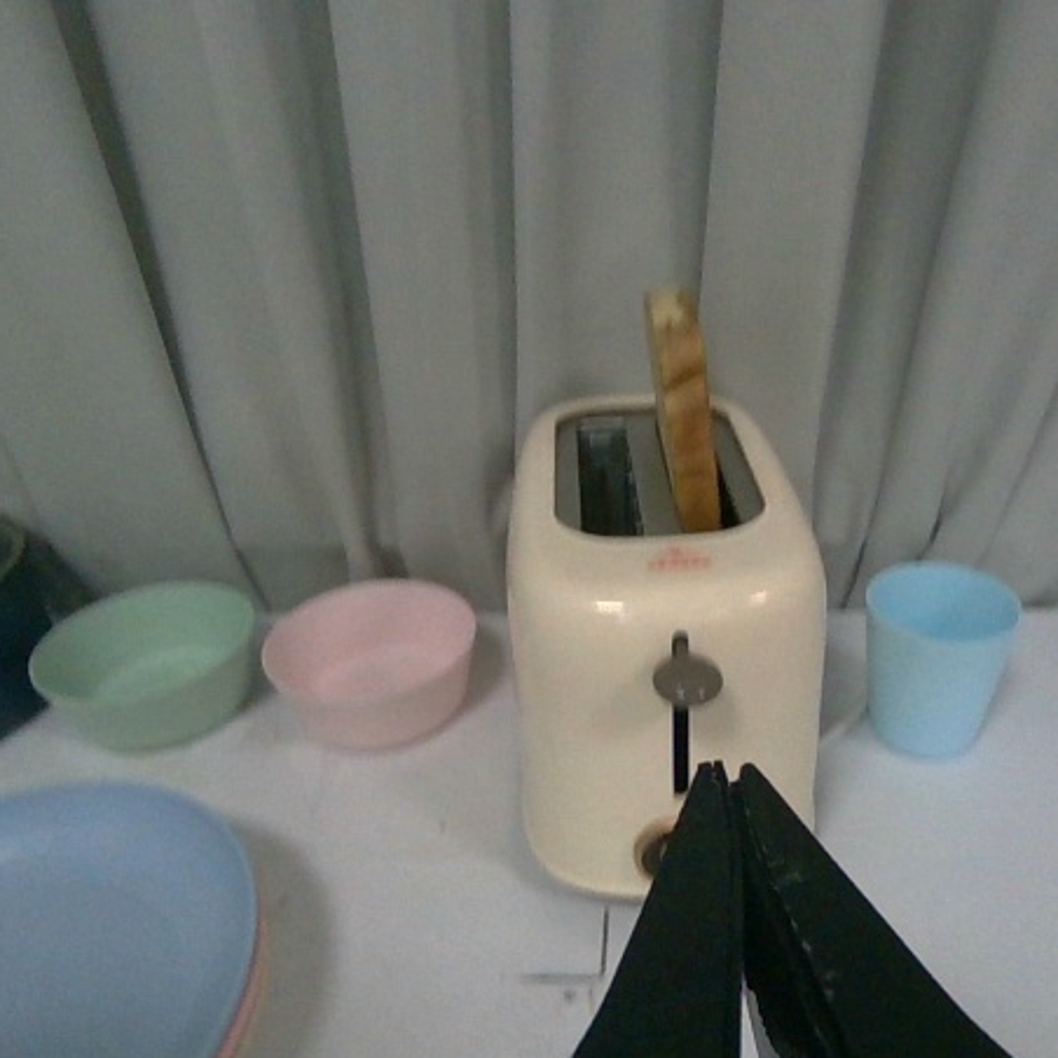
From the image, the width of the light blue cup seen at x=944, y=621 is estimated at 67 millimetres.
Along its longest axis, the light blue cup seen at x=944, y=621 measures 100 millimetres.
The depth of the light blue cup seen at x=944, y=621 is 495 millimetres.
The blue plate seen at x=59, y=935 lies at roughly 391 millimetres from the camera.
